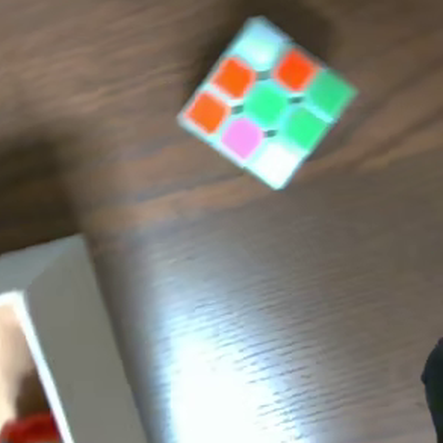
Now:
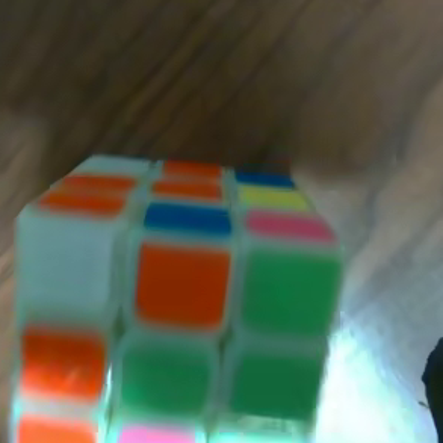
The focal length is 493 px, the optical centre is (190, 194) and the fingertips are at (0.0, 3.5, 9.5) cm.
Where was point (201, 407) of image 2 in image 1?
[272, 123]
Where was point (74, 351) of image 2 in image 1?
[241, 74]
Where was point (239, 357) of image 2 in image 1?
[297, 109]
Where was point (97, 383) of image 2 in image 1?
[241, 92]
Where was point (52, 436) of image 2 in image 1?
[212, 106]
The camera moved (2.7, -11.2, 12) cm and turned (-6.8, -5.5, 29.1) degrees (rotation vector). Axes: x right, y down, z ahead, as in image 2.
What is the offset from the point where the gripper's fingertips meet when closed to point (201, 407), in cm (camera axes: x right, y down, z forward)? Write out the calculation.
In image 1: (272, 123)
Lens distortion: small
Corrected for the turn = (272, 123) rotated by (6.8, 5.5, -29.1) degrees = (260, 18)
Shift in y = 18 - 407 = -389 px
Pixels from centre = 18 - 194 = -176 px
Depth = (focal length * move down - pixels from centre * move ahead) / shift = (493 * (-11.2) - (-176) * 12) / (-389) = (-5521.6 - (-2112)) / (-389) = -3409.6 / (-389) = 8.8 cm
Right of the camera = (x - centre x) * depth / focal length = (201 - 190) * 8.8 / 493 = 0.2 cm
Down from the camera = (y - centre y) * depth / focal length = (407 - 194) * 8.8 / 493 = 3.8 cm
Offset = (right, down, depth) - fingertips = (0.2, 3.8, 8.8) - (0.0, 3.5, 9.5) = (0.2, 0.3, -0.7) cm
Would the fingertips close on that exact spot? yes
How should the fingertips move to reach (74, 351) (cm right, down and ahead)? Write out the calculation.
In image 1: (241, 74)
Lens distortion: small
Corrected for the turn = (241, 74) rotated by (6.8, 5.5, -29.1) degrees = (207, -11)
Shift in y = -11 - 351 = -362 px
Pixels from centre = -11 - 194 = -205 px
Depth = (focal length * move down - pixels from centre * move ahead) / shift = (493 * (-11.2) - (-205) * 12) / (-362) = (-5521.6 - (-2460)) / (-362) = -3061.6 / (-362) = 8.5 cm
Right of the camera = (x - centre x) * depth / focal length = (74 - 190) * 8.5 / 493 = -2.0 cm
Down from the camera = (y - centre y) * depth / focal length = (351 - 194) * 8.5 / 493 = 2.7 cm
Offset = (right, down, depth) - fingertips = (-2.0, 2.7, 8.5) - (0.0, 3.5, 9.5) = (-2.0, -0.8, -1.0) cm
Would the fingertips close on that exact spot? maybe
